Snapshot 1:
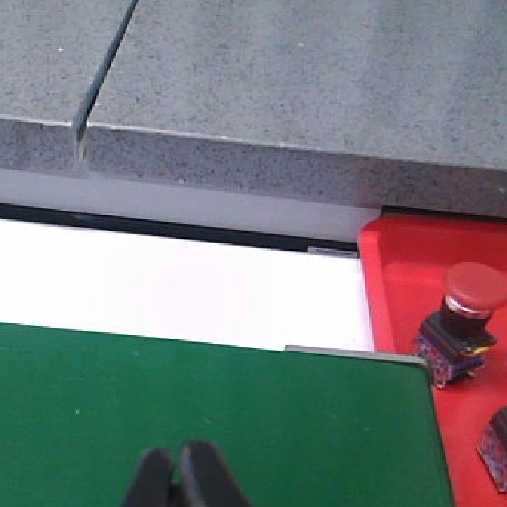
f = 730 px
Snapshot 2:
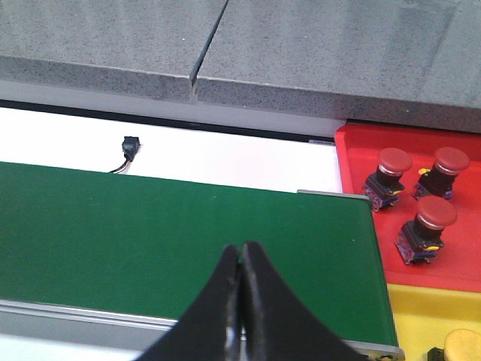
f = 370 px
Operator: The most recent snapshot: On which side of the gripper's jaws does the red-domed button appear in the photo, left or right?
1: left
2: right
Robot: 2: right
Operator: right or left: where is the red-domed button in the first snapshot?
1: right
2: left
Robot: 1: right
